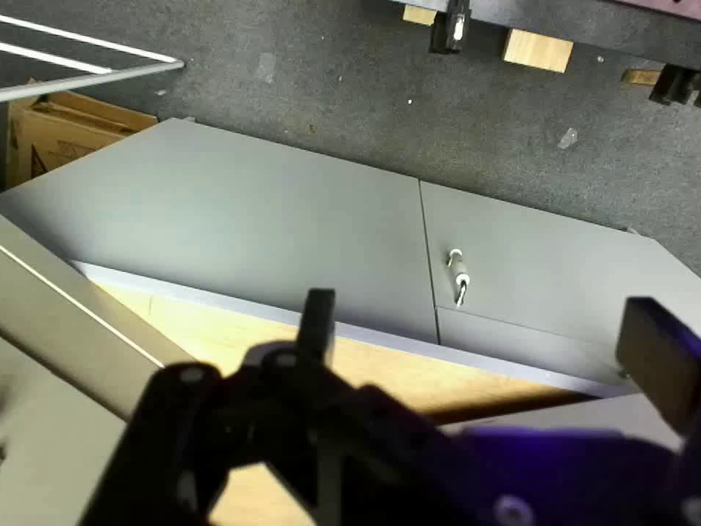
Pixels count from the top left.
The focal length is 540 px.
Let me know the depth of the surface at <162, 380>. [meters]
0.112 meters
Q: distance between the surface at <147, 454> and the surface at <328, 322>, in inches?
2.3 inches
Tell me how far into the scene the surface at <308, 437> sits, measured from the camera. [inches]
3.9 inches
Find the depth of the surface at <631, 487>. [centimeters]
8.5 centimeters
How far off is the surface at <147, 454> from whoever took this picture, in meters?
0.092 meters
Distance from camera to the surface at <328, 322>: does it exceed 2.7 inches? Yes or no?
yes
